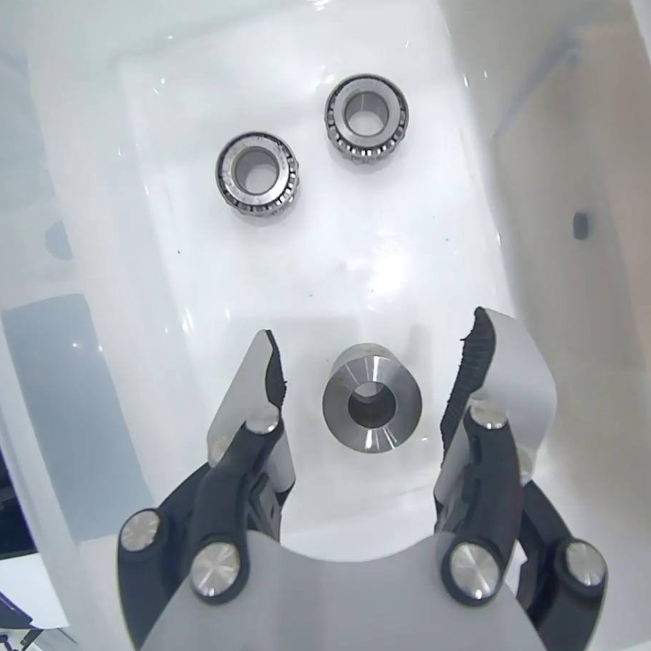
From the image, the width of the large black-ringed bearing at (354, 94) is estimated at 0.038 m.
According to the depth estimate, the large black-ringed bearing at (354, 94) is 0.155 m from the camera.
